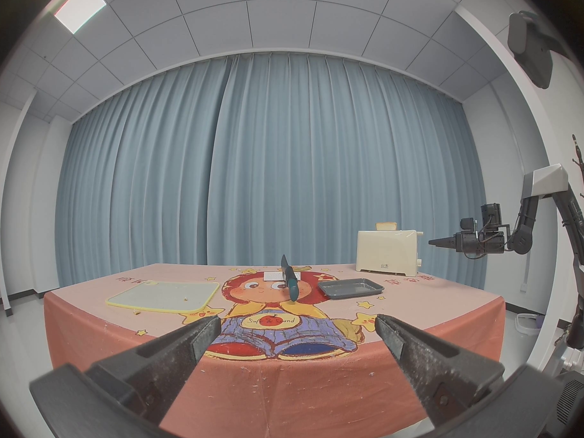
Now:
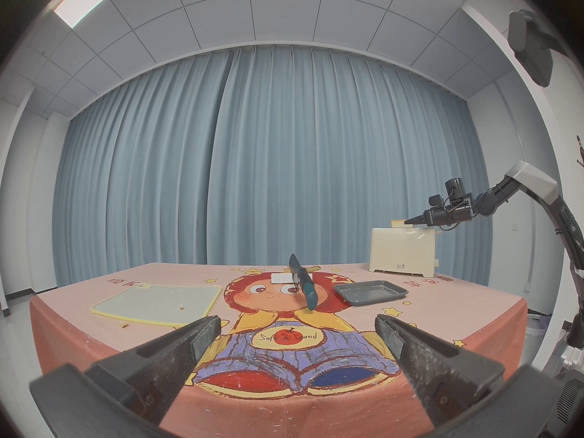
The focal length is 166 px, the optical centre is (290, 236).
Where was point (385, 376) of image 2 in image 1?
[342, 351]
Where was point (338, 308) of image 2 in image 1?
[318, 301]
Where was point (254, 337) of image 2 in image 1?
[243, 320]
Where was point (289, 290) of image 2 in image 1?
[279, 286]
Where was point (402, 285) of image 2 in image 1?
[381, 283]
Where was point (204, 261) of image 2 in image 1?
[204, 262]
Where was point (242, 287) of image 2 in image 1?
[238, 284]
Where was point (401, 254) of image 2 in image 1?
[385, 255]
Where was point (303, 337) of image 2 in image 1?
[283, 321]
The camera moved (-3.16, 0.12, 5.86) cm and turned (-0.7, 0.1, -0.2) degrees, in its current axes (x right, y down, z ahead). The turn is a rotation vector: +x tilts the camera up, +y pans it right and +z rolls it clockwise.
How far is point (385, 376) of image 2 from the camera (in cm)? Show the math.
Same point in image 1: (342, 351)
Lens distortion: too large to triangulate
Depth ≈ 12.5 cm
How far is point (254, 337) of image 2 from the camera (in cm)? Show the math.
Same point in image 1: (243, 320)
Lens distortion: too large to triangulate
Depth ≈ 20.9 cm
